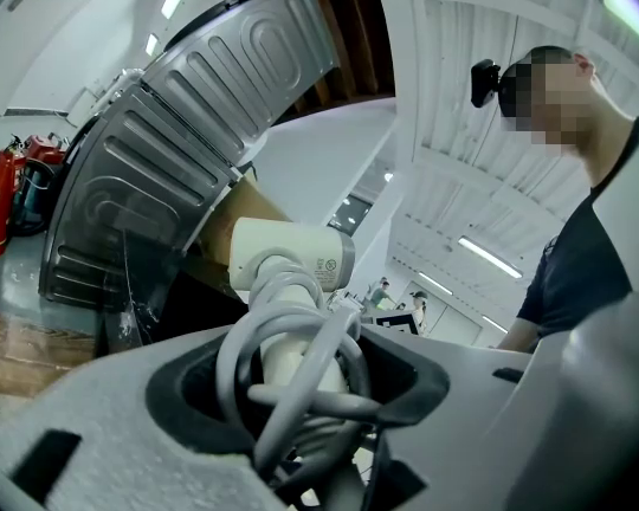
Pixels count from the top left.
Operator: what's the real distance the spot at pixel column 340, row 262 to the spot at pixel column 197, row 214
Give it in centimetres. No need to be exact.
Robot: 72 cm
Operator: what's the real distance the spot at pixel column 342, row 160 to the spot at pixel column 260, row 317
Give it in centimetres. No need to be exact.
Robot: 167 cm
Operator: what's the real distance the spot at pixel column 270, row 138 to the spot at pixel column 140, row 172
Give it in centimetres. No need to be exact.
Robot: 190 cm
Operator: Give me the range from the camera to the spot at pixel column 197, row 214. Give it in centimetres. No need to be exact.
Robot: 62 cm
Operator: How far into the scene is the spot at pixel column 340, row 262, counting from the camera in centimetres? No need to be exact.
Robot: 16 cm
